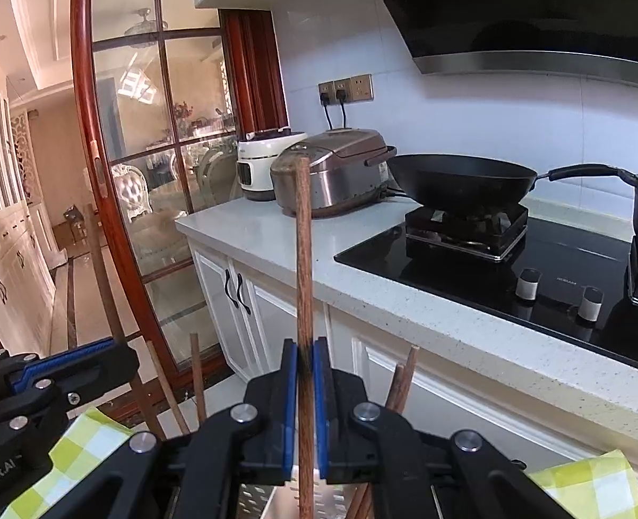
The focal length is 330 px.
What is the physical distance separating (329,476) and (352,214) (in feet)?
2.72

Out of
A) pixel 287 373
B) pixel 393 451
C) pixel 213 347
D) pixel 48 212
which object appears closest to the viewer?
pixel 393 451

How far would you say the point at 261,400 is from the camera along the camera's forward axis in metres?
0.09

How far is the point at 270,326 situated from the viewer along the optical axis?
0.85 m

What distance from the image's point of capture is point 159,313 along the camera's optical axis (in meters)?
1.32

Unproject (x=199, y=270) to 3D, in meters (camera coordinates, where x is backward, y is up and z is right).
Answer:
(-1.174, -0.038, -0.449)

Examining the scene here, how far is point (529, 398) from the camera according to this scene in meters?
0.32

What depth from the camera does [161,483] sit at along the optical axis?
0.191 ft

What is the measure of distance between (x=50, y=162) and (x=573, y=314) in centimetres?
598.2

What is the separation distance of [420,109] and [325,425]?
1007mm

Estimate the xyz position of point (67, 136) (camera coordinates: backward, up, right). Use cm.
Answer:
(-388.5, 205.6, -405.4)

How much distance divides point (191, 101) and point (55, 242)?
444.5cm

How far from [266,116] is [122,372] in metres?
1.44

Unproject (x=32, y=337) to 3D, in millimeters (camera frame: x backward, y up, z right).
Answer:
(-1440, -480, -1814)

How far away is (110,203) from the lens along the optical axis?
40.52 inches

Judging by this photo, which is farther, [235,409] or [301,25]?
[301,25]

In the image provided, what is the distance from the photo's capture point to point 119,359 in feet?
0.39

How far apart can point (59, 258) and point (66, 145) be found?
6.382 feet

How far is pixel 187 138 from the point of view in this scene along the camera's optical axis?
1238 mm

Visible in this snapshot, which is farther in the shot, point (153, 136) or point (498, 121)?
point (153, 136)

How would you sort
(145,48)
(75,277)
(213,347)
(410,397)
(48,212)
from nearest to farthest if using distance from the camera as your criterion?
(410,397) < (145,48) < (213,347) < (75,277) < (48,212)

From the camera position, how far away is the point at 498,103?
2.319ft

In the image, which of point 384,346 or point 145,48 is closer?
point 384,346
